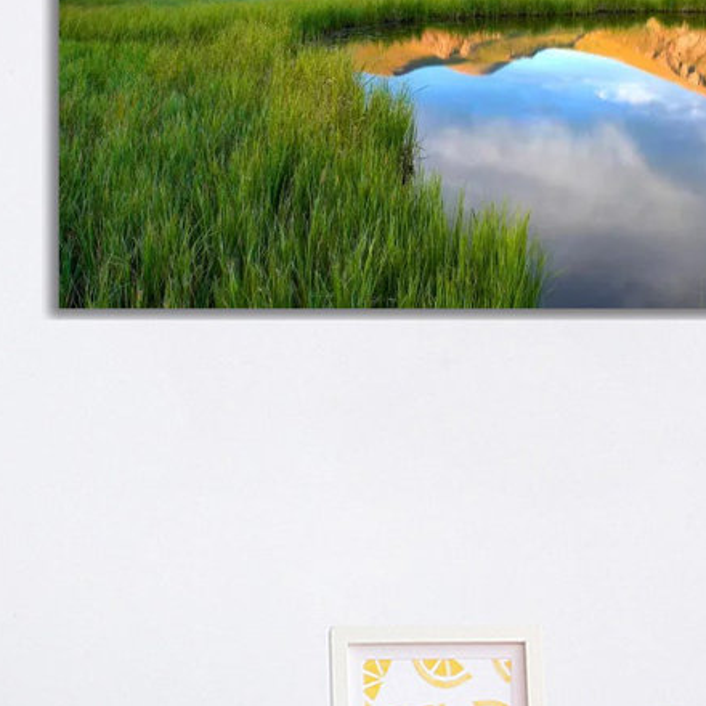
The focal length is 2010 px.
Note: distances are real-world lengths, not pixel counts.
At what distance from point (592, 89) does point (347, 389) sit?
561mm

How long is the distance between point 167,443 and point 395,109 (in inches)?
22.9

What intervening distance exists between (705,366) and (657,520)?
0.75ft

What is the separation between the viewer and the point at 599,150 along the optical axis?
9.45 feet

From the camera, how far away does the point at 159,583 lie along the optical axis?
2833mm

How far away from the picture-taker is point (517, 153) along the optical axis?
2.88m

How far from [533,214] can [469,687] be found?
99cm

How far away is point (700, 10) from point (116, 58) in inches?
33.4

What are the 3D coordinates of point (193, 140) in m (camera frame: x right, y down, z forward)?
(-0.23, -0.31, 2.87)

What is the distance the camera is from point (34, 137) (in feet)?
9.39

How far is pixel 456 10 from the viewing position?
2.91 metres

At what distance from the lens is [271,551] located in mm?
2838

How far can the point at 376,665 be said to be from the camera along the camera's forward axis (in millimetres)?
2045

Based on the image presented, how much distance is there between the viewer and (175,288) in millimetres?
2851

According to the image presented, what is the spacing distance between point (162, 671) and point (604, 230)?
88cm

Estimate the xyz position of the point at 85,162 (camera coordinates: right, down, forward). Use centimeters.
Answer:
(-38, -27, 286)

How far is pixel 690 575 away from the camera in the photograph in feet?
9.36

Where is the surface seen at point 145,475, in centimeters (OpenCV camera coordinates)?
(-29, 17, 284)
